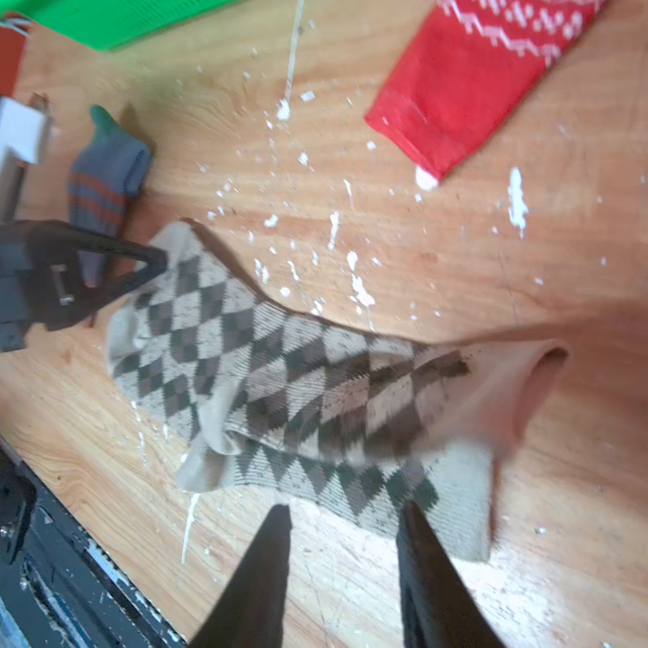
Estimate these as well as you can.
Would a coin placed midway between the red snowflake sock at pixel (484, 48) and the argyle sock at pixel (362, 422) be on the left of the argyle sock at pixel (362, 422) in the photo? no
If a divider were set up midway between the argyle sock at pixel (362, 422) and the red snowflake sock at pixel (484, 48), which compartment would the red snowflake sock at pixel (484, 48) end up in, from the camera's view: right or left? right
